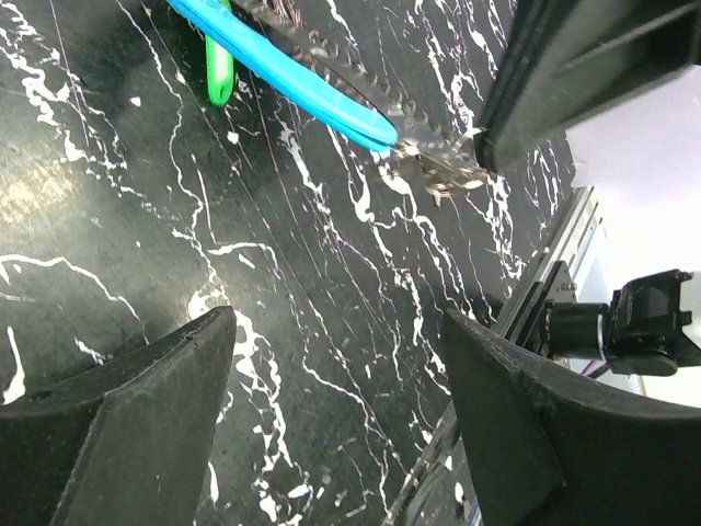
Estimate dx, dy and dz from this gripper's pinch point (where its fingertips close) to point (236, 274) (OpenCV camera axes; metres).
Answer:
(-0.052, -0.014, 0.070)

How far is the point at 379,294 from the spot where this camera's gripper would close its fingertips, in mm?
150

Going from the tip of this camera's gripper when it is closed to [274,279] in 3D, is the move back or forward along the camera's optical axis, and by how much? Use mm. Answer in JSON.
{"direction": "forward", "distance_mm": 86}

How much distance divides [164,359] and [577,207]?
66.5 cm

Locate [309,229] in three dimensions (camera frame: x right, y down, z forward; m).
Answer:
(-0.020, -0.022, 0.256)

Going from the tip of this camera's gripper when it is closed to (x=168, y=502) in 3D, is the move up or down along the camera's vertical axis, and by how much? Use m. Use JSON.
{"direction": "down", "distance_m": 0.034}

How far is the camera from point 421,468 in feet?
1.05

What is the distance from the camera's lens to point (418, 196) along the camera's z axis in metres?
0.34

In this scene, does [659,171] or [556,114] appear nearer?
[556,114]

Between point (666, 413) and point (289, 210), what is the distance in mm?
208

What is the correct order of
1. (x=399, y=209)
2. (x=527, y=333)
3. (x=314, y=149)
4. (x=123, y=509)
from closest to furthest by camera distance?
(x=123, y=509), (x=314, y=149), (x=399, y=209), (x=527, y=333)

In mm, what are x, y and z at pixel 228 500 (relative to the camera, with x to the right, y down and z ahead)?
(-56, 114, 208)

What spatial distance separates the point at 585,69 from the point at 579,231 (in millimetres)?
532

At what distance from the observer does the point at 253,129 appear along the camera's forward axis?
23.2cm

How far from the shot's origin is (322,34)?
274mm

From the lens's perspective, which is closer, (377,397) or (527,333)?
(377,397)

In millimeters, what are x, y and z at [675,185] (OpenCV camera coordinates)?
(466, -113, 593)

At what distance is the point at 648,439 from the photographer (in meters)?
0.05

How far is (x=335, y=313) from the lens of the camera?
0.873 ft

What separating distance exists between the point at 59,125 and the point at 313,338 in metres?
0.16

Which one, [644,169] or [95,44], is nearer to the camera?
[95,44]

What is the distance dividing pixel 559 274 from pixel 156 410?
53.5cm

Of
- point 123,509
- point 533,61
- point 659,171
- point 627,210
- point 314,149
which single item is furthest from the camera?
point 627,210

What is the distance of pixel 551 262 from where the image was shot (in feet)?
1.72

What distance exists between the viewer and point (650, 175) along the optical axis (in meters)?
0.60

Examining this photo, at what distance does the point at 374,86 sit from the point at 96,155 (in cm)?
12.1

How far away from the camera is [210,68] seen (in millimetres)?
200
